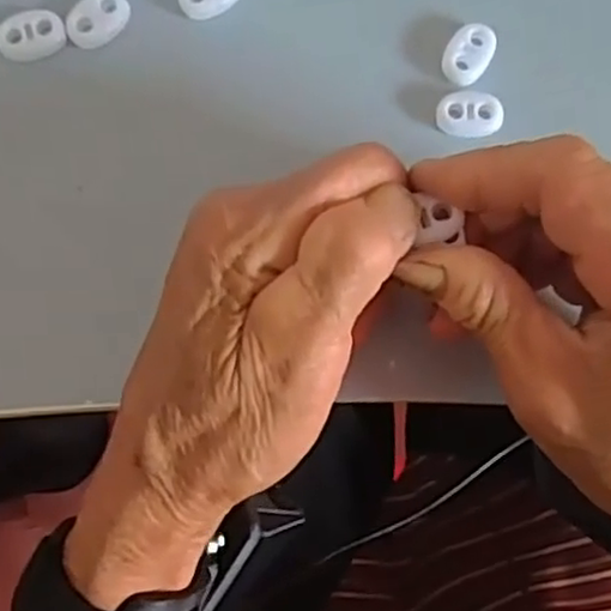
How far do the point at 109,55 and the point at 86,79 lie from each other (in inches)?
0.44

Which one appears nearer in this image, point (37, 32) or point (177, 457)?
point (177, 457)

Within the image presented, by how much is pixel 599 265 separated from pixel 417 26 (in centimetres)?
12.9

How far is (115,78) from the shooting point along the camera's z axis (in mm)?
276

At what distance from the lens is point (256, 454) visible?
200 mm

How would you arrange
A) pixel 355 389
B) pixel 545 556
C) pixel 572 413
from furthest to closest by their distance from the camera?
pixel 545 556
pixel 355 389
pixel 572 413

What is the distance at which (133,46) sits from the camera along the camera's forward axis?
0.907ft

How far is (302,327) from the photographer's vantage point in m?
0.191

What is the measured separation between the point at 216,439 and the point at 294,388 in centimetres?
2.5

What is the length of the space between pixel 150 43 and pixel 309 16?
55mm

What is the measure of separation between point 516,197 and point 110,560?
141 mm

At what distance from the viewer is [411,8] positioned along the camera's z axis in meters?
0.277

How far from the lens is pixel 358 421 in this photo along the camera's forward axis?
1.516ft

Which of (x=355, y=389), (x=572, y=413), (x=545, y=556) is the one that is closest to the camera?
(x=572, y=413)

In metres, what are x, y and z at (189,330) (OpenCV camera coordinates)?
(-0.028, 0.006, 0.198)

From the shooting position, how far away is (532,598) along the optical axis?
0.380m

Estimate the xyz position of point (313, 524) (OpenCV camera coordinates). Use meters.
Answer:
(0.005, 0.116, 0.422)

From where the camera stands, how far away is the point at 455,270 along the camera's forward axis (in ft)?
0.667

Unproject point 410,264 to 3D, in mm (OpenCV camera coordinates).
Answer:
(27, -11, 206)

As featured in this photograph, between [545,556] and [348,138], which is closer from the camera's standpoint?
[348,138]

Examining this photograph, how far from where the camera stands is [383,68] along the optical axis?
276 millimetres

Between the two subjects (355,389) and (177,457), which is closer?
(177,457)
